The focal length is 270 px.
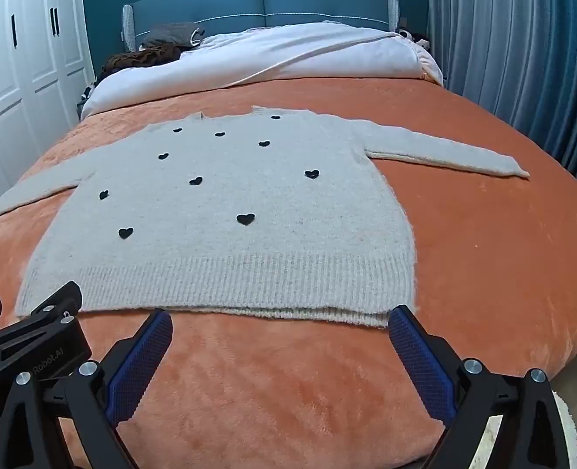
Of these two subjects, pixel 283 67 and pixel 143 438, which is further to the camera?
pixel 283 67

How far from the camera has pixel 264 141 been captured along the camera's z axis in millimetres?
463

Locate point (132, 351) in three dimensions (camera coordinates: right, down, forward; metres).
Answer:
(-0.051, 0.038, 0.072)

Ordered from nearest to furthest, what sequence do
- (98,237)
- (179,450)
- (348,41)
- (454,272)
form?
(179,450), (454,272), (98,237), (348,41)

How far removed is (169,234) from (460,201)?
404 mm

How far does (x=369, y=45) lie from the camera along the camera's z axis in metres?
1.06

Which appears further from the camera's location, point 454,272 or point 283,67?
point 283,67

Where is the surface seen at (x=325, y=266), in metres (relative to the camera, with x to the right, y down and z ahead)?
(0.034, 0.030, 0.253)

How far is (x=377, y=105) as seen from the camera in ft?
2.31

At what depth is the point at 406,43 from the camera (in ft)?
3.73

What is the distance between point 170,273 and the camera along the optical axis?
247 millimetres

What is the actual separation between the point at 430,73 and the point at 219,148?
1346 millimetres

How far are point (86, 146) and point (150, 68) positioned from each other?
50.1cm

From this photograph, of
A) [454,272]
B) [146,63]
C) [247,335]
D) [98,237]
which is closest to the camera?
[247,335]

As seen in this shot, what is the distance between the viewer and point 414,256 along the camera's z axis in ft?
0.82

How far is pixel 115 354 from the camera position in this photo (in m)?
0.07

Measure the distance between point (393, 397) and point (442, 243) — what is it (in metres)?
0.19

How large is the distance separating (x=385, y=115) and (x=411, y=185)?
35.6 centimetres

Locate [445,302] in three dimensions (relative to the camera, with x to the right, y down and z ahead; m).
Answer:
(0.154, 0.066, 0.226)

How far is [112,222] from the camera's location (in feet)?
1.01

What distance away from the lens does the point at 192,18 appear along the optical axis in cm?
127.5

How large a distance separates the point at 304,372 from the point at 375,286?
0.10m

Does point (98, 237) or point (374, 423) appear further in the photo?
point (98, 237)
